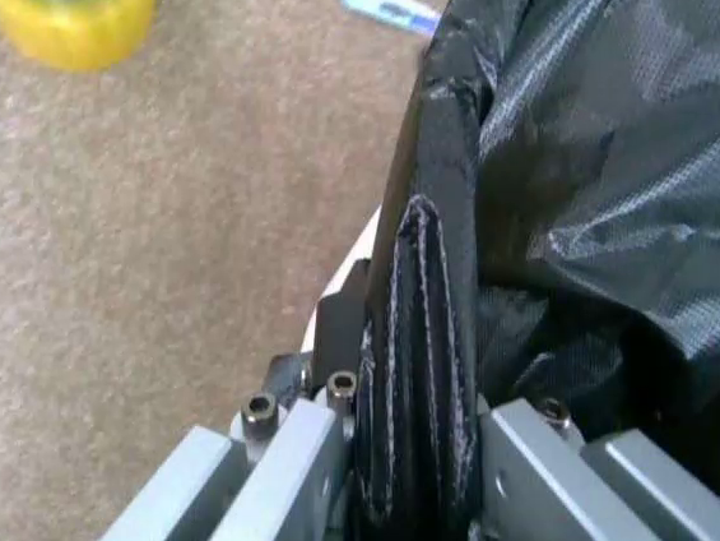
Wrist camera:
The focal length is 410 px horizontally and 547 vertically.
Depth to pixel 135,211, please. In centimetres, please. About 28.8 cm.
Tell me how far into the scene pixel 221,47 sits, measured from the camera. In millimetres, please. About 332 mm.
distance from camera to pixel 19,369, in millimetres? About 248 mm.
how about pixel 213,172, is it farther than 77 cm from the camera No.
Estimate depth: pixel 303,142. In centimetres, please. About 35.1 cm.
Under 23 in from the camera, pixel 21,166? Yes.
